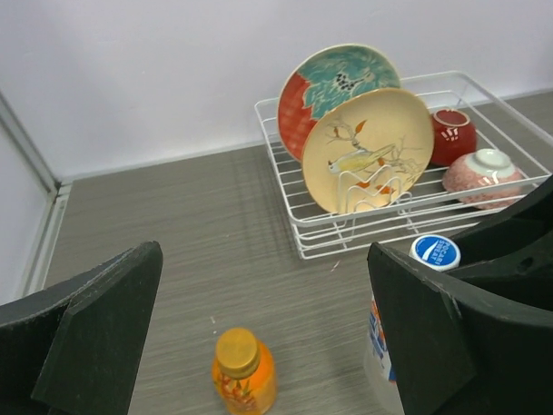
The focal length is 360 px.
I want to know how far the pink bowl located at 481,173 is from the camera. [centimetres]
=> It's 52.9 centimeters away.
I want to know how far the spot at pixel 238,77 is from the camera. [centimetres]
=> It's 66.9 centimeters away.
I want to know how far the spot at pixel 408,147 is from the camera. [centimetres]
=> It's 52.7 centimeters away.
